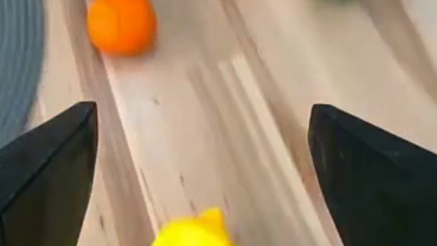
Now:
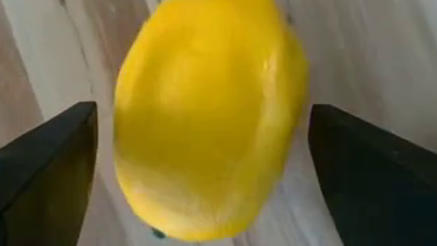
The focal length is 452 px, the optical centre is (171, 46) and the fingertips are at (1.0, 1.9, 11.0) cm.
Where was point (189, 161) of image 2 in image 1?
out of view
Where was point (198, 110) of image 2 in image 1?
out of view
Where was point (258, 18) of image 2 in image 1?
[216, 234]
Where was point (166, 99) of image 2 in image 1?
out of view
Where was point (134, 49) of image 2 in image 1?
out of view
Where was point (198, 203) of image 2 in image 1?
out of view
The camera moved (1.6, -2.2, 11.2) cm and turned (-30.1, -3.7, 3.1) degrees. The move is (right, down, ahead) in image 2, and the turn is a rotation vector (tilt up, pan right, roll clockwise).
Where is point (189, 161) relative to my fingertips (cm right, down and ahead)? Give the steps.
In image 1: out of view, so can't triangulate
Depth: about 10.4 cm
Right of the camera = (x - centre x) * depth / focal length = (189 - 171) * 10.4 / 452 = 0.4 cm
Down from the camera = (y - centre y) * depth / focal length = (161 - 46) * 10.4 / 452 = 2.6 cm
From the fingertips = (right, down, depth) - fingertips = (0.4, 2.6, 10.4) - (1.0, 1.9, 11.0) = (-0.6, 0.7, -0.6) cm
Is that point where the fingertips would close? yes
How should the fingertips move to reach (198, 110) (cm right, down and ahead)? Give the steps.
In image 1: out of view, so can't triangulate
Depth: about 10.3 cm
Right of the camera = (x - centre x) * depth / focal length = (198 - 171) * 10.3 / 452 = 0.6 cm
Down from the camera = (y - centre y) * depth / focal length = (110 - 46) * 10.3 / 452 = 1.5 cm
From the fingertips = (right, down, depth) - fingertips = (0.6, 1.5, 10.3) - (1.0, 1.9, 11.0) = (-0.4, -0.4, -0.7) cm
Is that point where the fingertips would close? yes
